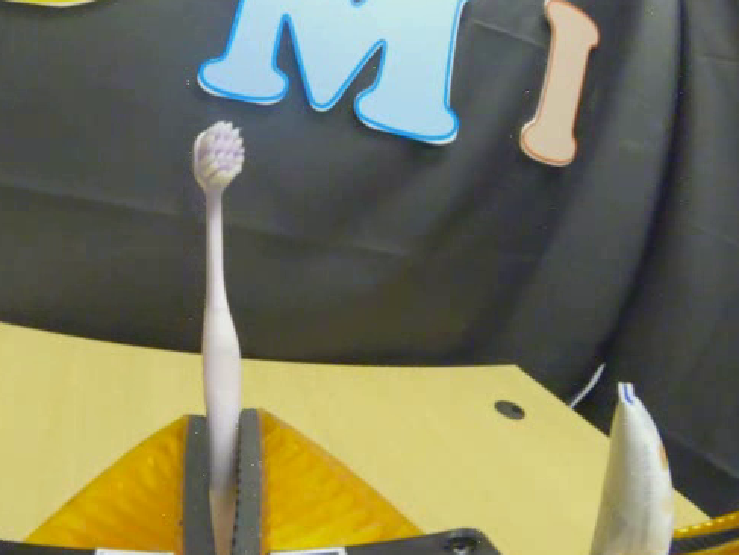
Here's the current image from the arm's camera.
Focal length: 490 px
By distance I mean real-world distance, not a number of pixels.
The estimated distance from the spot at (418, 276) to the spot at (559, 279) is 265 mm.
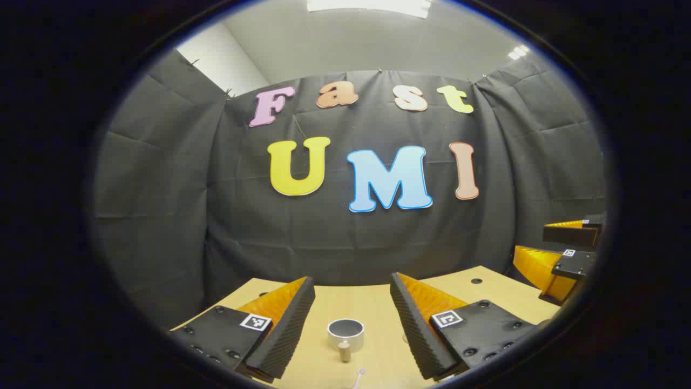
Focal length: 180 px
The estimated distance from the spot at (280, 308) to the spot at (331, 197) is 652 mm.
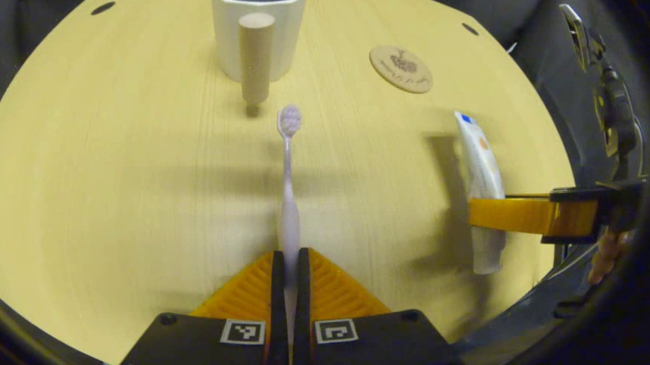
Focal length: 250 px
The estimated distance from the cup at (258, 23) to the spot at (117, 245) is 201 mm.
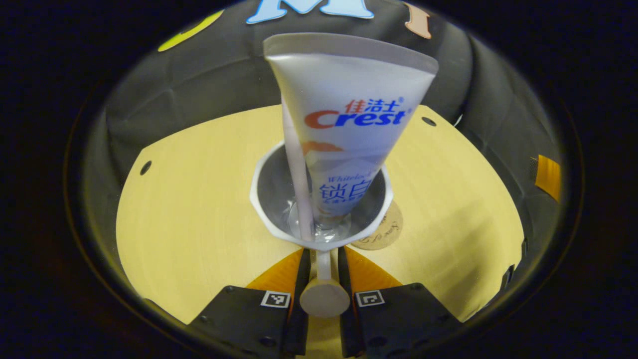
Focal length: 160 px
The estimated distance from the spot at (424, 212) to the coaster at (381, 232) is 87 mm.
